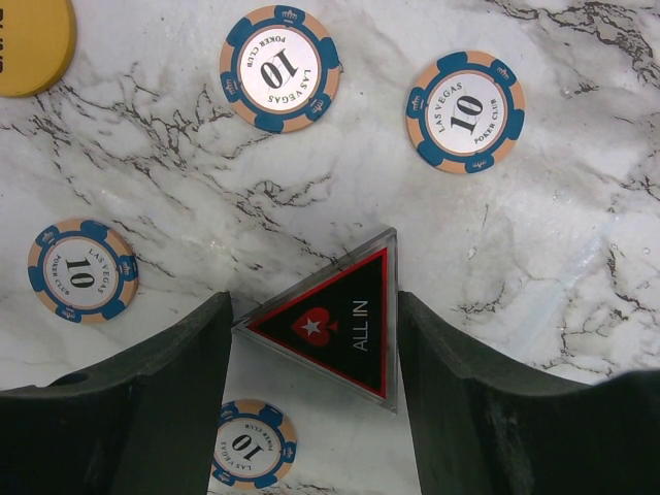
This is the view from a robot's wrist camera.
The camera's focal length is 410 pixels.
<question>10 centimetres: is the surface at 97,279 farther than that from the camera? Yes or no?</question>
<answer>Yes</answer>
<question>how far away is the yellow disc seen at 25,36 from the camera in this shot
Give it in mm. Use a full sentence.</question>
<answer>The yellow disc seen at 25,36 appears at a camera distance of 133 millimetres.</answer>
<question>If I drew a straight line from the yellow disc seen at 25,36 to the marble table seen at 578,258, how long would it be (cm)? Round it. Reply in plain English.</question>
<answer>Straight-line distance, the yellow disc seen at 25,36 to the marble table seen at 578,258: 21 centimetres.</answer>
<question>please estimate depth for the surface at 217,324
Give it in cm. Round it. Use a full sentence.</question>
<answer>The range from the camera to the surface at 217,324 is 12 centimetres.</answer>
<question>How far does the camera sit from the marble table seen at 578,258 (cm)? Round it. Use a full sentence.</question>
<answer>From the lens, the marble table seen at 578,258 is about 15 centimetres away.</answer>
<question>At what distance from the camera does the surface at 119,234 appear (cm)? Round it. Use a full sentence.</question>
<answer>The depth of the surface at 119,234 is 15 centimetres.</answer>
